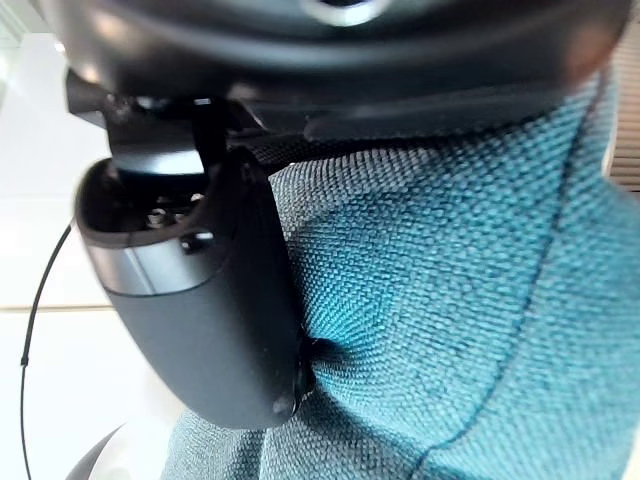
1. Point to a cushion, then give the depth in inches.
(460, 301), 2.3 inches
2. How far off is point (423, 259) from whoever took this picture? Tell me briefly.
Depth: 2.4 inches.
